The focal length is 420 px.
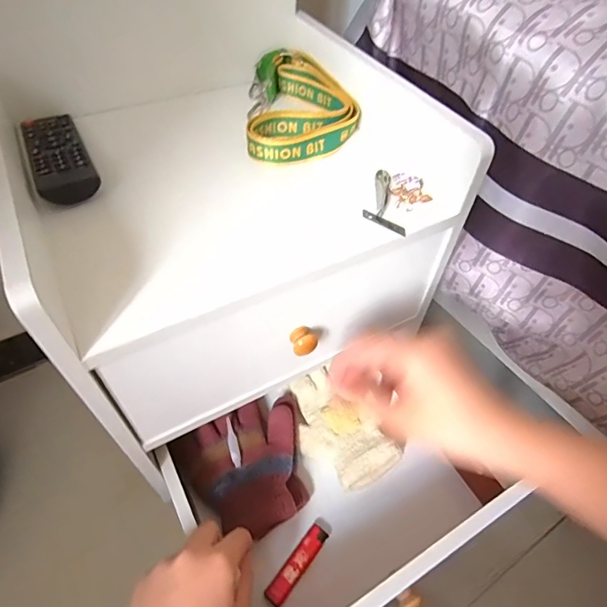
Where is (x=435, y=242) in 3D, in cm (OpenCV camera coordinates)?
(11.7, -5.4, 37.6)

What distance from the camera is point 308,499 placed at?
45.1cm

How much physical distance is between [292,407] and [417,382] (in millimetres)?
221

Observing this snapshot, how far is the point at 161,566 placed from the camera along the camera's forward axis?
30.7cm

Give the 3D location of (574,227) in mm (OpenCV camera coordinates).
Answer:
(242, -67, 378)

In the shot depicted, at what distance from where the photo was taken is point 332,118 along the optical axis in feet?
1.315

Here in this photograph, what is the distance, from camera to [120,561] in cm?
69.8

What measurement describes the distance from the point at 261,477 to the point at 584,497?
0.915 ft

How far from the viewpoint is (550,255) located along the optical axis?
1.329 feet

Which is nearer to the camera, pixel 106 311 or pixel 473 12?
pixel 106 311

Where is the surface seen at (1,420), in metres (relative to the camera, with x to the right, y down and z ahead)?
(-0.439, 0.170, 0.617)

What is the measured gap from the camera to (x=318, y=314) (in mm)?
384

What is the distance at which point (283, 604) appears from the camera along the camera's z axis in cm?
39.7

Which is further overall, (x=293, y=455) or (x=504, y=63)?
(x=293, y=455)

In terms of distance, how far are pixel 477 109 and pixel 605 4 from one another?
0.114 meters

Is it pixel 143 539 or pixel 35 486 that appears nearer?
pixel 35 486

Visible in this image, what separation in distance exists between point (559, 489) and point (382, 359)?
138 millimetres

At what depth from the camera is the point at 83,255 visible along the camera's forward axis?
316mm

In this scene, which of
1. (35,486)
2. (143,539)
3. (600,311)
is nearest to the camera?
(600,311)

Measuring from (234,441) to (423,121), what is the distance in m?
0.366

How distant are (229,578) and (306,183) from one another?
1.066 ft

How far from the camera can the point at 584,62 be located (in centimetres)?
32.8

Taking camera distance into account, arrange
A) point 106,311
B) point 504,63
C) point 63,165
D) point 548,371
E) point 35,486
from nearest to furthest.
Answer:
point 106,311, point 63,165, point 504,63, point 548,371, point 35,486
